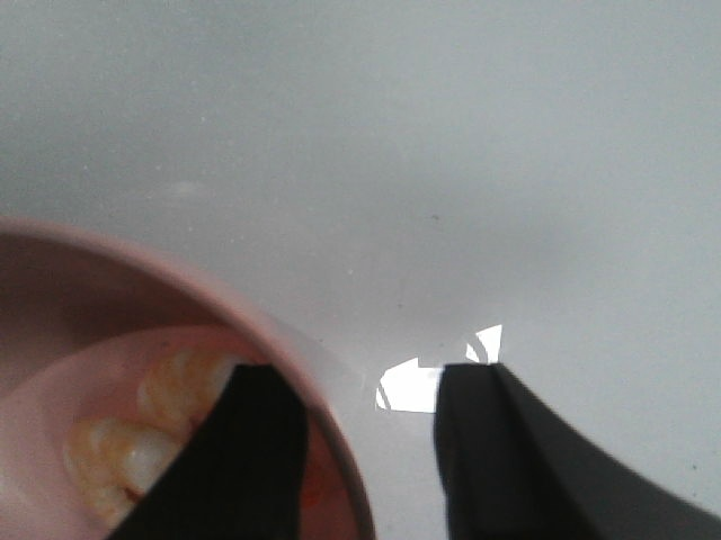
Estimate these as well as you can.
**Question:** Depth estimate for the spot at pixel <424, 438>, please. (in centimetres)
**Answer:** 16.2 centimetres

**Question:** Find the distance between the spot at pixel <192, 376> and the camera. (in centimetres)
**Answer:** 13.8 centimetres

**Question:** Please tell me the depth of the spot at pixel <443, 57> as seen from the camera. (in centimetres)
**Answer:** 14.6 centimetres

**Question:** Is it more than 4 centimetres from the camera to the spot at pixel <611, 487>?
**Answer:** Yes

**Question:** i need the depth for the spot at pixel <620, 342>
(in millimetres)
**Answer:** 159 millimetres

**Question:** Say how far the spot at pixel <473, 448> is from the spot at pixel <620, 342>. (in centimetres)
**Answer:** 9.4 centimetres

